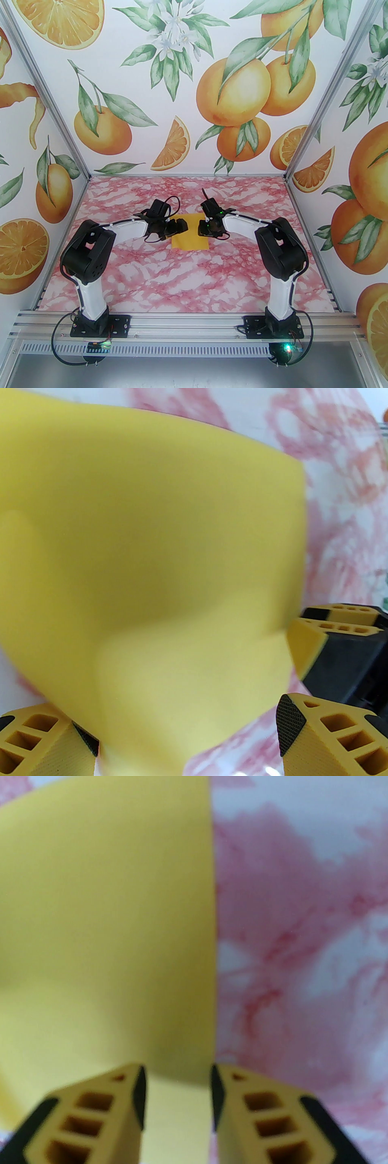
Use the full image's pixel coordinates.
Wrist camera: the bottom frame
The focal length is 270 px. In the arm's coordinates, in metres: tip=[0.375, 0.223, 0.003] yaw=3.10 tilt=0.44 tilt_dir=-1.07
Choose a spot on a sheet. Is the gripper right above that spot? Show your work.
Sheet: pixel (89, 910)
Going straight down, the gripper lands at: (189, 1073)
Gap right in the image ≈ -0.037 m
Gap up in the image ≈ 0.062 m
Image right, in the arm's axes = (cos(yaw), sin(yaw)) = (cos(3.10), sin(3.10)) = (-0.999, 0.042)
Image up, in the arm's axes = (-sin(yaw), cos(yaw)) = (-0.042, -0.999)
Move = gap right × image right + gap up × image up = -0.037 × (-0.999, 0.042) + 0.062 × (-0.042, -0.999) = (0.034, -0.063) m
Target = tip + move = (0.375, 0.223) + (0.034, -0.063) = (0.409, 0.160) m
Length of the move = √(0.034² + (-0.063)²) = 0.072 m
Lined up (within 0.02 m)? 0.072 ≥ 0.02, so no
